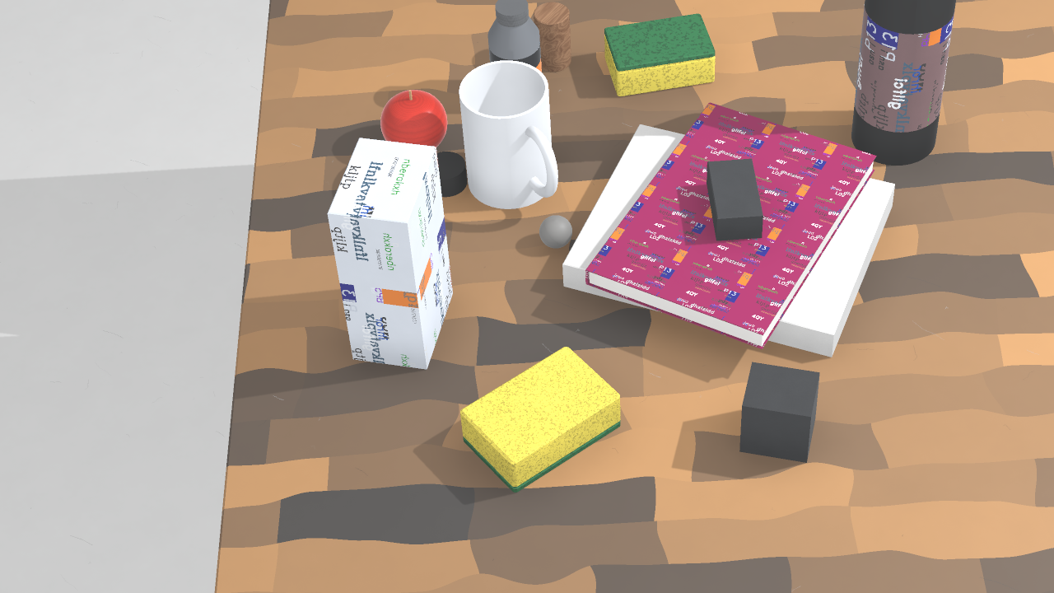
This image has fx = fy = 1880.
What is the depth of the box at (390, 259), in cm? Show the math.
True size ≈ 19.1 cm
Endpoints: (377, 140), (403, 365)
Size in the image = √((403 − 377)² + (365 − 140)²) = 226 px
Depth = focal length × true size ÷ size in the image = 1880 × 19.1 ÷ 226 = 158.9 cm
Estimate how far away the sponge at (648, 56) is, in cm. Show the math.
True size ≈ 10.0 cm
Endpoints: (607, 63), (712, 46)
Size in the image = √((712 − 607)² + (63 − 46)²) = 106 px
Depth = focal length × true size ÷ size in the image = 1880 × 10.0 ÷ 106 = 177.4 cm
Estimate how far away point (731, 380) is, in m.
1.526
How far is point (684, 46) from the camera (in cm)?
176.1
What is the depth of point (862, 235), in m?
1.592
